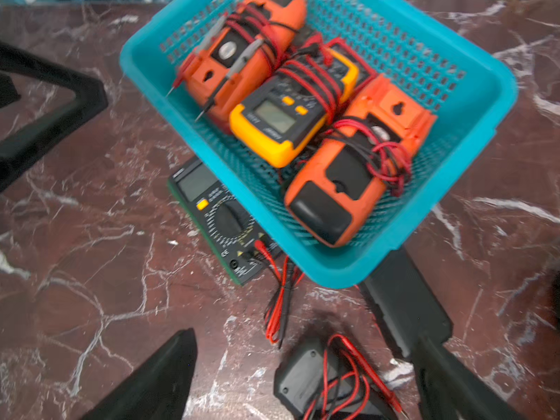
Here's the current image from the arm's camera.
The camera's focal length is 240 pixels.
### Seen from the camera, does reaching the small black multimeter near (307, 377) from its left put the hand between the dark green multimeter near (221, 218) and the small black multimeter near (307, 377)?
yes

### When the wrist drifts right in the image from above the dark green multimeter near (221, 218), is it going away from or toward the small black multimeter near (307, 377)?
toward

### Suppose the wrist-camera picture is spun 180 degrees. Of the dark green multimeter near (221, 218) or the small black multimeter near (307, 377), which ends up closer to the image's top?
the small black multimeter

